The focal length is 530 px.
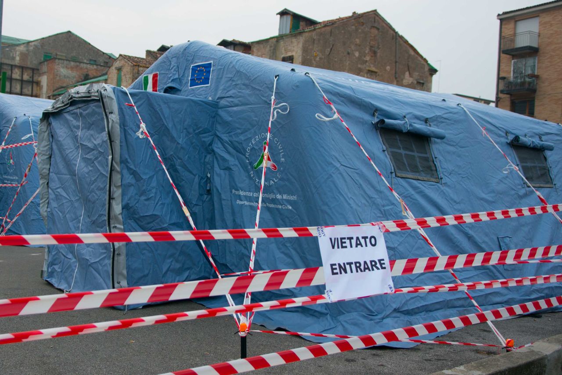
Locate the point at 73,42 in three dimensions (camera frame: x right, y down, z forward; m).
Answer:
(-17.81, -12.43, 45.59)

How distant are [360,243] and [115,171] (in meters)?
3.38

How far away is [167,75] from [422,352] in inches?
206

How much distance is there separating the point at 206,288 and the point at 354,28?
1113 inches

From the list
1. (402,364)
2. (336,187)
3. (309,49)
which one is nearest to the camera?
(402,364)

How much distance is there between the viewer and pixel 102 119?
6293mm

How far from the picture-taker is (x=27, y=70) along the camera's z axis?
42125 mm

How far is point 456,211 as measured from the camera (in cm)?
652

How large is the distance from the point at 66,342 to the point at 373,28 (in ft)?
93.1

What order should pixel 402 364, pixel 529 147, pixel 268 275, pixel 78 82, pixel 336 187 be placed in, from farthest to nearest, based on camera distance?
pixel 78 82 → pixel 529 147 → pixel 336 187 → pixel 402 364 → pixel 268 275

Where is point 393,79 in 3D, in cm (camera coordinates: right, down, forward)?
(665, -638, 3144)

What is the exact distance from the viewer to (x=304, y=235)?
12.1 ft

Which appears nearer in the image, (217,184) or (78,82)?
(217,184)

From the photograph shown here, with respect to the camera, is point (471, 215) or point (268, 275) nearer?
point (268, 275)

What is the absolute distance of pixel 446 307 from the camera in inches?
233

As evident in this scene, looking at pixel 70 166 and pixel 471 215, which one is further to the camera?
pixel 70 166

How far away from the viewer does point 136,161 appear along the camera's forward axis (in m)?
6.21

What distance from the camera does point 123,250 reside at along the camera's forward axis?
5930mm

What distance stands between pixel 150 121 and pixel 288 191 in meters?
1.97

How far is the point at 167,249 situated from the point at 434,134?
3578mm

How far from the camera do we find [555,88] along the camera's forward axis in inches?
1321

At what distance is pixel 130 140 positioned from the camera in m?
6.20

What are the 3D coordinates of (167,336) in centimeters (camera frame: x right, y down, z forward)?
(-112, 146, 519)
